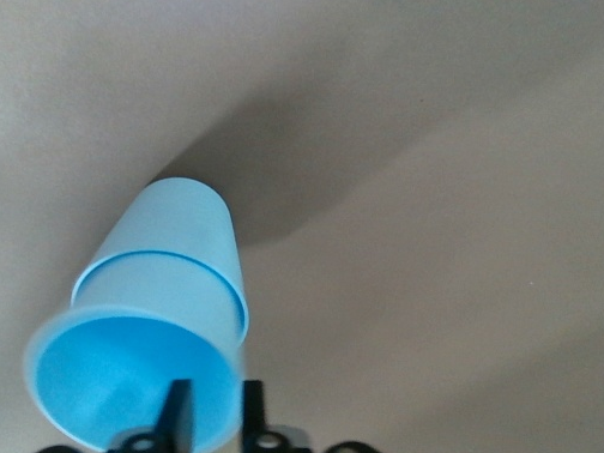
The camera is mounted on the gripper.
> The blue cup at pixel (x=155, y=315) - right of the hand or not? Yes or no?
no
